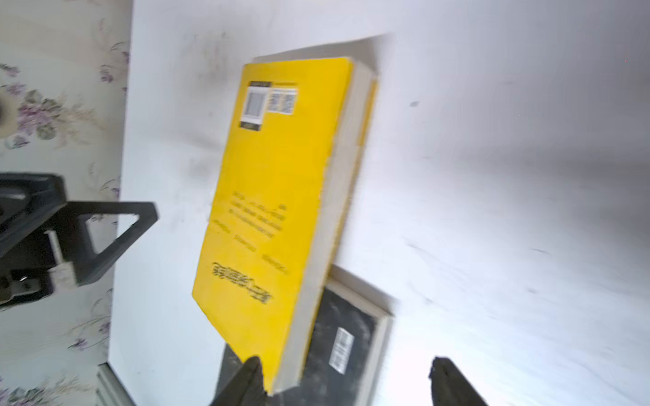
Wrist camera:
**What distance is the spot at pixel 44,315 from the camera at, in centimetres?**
54.2 cm.

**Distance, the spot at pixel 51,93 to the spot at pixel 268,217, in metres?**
0.514 m.

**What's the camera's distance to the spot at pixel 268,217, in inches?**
9.1 in.

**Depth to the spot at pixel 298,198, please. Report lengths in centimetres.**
20.8 cm.

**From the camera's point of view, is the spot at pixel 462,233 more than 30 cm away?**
No.

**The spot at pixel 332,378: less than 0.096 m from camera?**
No.

